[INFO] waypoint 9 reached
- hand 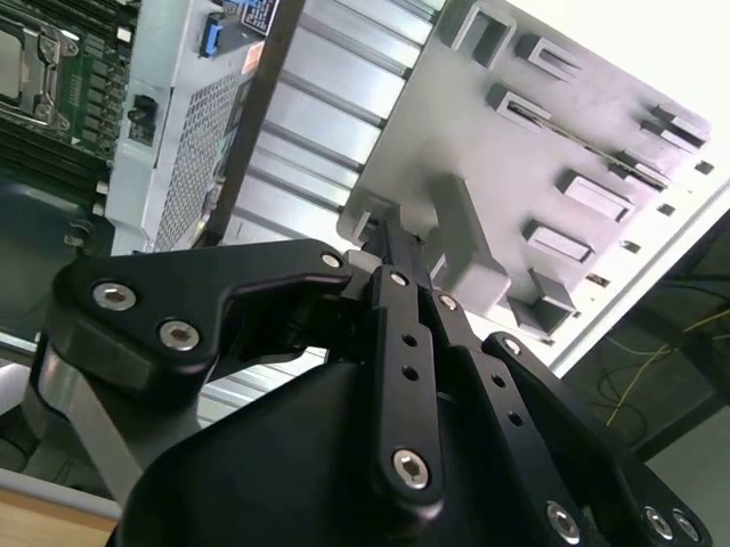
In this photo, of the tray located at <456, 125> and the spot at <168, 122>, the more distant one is the tray located at <456, 125>.
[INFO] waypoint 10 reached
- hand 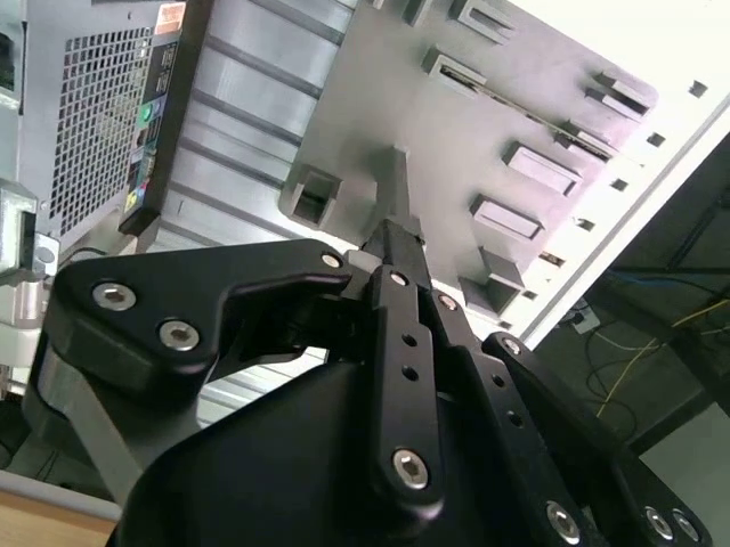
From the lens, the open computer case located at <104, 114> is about 245mm away.
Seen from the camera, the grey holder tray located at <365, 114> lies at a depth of 330mm.
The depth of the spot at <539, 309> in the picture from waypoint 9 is 406mm.
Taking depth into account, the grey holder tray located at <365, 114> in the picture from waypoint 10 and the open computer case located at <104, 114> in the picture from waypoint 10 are 169mm apart.
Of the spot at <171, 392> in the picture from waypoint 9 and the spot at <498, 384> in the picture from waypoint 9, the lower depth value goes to the spot at <171, 392> in the picture from waypoint 9.
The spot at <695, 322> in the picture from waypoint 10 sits 1386mm from the camera.
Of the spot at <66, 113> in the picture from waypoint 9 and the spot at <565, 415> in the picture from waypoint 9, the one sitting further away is the spot at <66, 113> in the picture from waypoint 9.
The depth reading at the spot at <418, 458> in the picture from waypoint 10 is 68mm.
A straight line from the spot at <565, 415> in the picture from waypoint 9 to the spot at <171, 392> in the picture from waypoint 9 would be 85mm long.
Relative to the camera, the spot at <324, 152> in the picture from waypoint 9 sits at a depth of 355mm.
